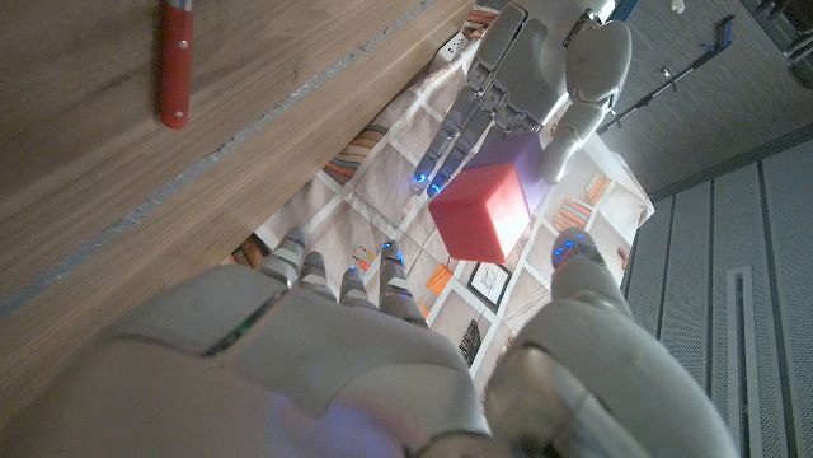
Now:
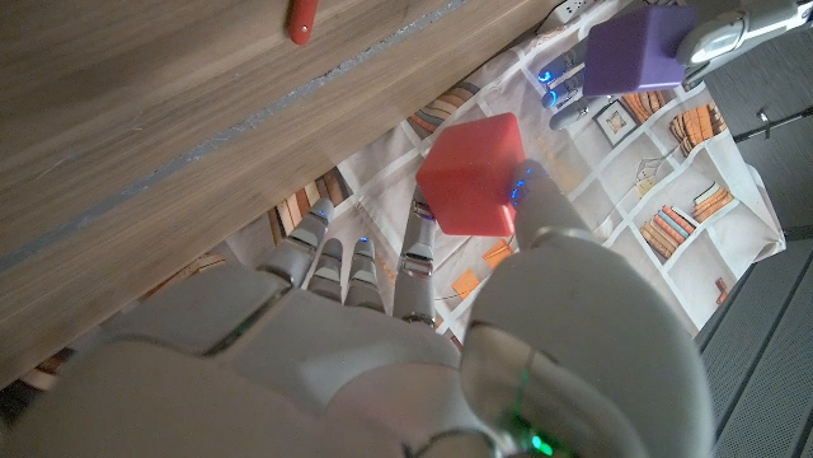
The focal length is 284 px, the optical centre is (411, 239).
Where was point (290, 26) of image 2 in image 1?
[161, 112]
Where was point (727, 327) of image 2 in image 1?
[635, 283]
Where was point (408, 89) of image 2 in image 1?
[317, 143]
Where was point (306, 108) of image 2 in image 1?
[203, 187]
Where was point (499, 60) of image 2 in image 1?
[401, 100]
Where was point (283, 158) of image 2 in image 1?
[186, 243]
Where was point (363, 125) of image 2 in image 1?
[276, 186]
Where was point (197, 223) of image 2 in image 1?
[77, 348]
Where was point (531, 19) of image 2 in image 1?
[420, 62]
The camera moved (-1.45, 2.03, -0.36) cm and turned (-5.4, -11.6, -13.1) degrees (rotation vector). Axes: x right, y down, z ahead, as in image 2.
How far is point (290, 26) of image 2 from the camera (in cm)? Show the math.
Same point in image 1: (161, 112)
Lens distortion: small, but non-square pixels can throw off triangulation
Depth by eye ≈ 23.4 cm
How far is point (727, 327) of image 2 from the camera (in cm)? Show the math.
Same point in image 1: (635, 283)
Lens distortion: small
Without the rotation = (635, 283) rotated by (5.4, 11.6, 13.1) degrees = (723, 328)
Parallax in x = 723 − 727 = -4 px, too small to triangulate
Depth by eye ≈ 133.3 cm
